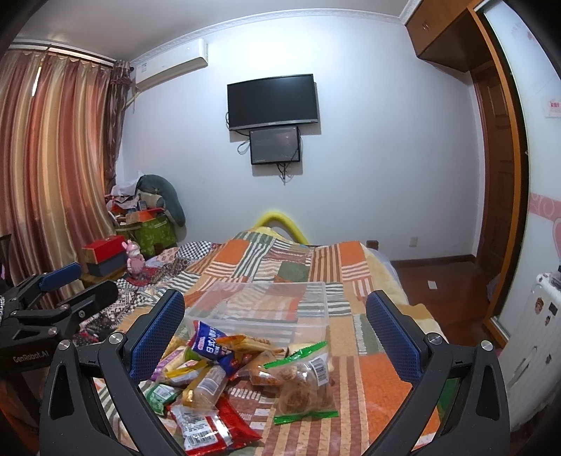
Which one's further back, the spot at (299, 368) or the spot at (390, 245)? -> the spot at (390, 245)
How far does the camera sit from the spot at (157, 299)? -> 0.62 meters
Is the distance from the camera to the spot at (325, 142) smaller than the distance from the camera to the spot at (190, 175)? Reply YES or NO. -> YES
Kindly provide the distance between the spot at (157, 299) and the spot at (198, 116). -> 1.70 meters
